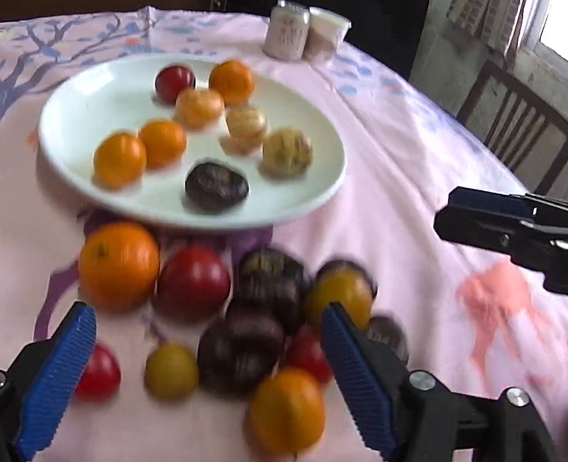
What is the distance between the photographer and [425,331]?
0.773 feet

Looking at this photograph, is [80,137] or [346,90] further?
[346,90]

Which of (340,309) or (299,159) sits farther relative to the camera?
(299,159)

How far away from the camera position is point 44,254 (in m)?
0.187

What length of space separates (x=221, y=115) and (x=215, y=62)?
10.4 centimetres

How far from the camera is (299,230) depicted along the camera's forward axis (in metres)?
0.272

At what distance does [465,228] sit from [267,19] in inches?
27.79

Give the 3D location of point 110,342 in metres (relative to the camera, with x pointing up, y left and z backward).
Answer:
(-0.060, 0.088, -0.169)

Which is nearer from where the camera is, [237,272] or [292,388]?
[292,388]

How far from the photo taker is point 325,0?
1.184 m

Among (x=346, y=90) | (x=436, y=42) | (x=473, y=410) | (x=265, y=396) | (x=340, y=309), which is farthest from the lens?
(x=436, y=42)

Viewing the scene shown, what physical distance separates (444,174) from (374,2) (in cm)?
124.8

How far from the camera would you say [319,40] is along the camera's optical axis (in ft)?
1.756

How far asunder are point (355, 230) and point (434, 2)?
1.708m

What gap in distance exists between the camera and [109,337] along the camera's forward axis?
0.170 meters

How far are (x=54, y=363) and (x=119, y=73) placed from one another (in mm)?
327

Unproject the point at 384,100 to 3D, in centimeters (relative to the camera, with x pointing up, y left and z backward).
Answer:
(19.0, -15.8, -50.8)

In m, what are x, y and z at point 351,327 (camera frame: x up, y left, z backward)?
(-0.029, -0.021, -0.107)

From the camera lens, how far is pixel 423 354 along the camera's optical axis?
0.723ft

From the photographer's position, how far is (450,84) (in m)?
1.532

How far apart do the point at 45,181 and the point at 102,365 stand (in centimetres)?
16.2

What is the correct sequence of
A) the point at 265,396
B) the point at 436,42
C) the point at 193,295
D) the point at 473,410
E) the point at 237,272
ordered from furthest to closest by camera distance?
the point at 436,42 > the point at 237,272 > the point at 193,295 > the point at 265,396 > the point at 473,410

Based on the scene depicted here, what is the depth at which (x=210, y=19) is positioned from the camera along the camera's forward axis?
604 mm
